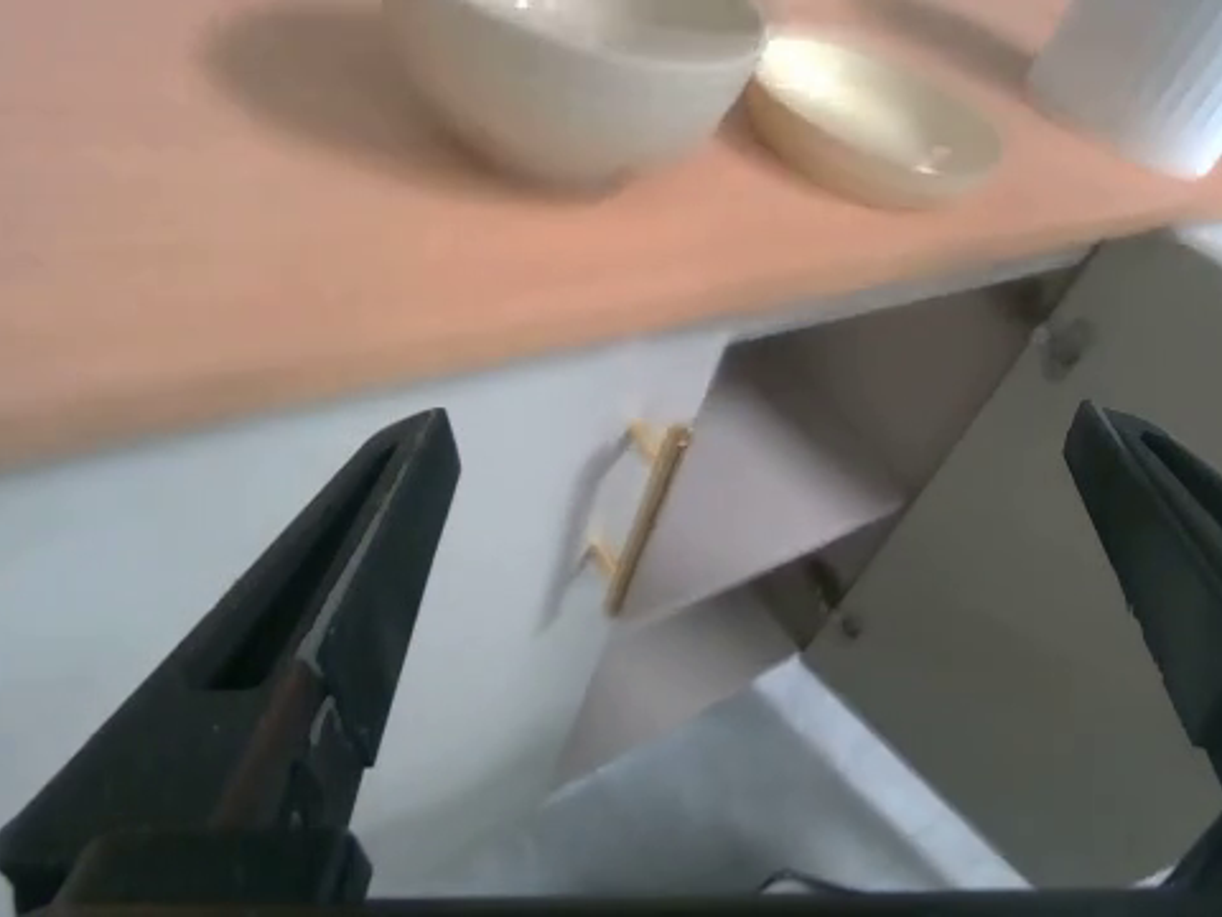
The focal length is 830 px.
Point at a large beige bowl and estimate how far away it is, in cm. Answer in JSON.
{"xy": [581, 87], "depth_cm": 25.3}
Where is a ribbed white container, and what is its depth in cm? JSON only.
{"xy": [1157, 72], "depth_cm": 54.2}
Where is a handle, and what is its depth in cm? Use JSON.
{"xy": [660, 444], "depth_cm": 37.2}
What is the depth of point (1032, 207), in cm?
45.1
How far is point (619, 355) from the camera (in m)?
0.308
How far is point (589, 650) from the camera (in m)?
0.532
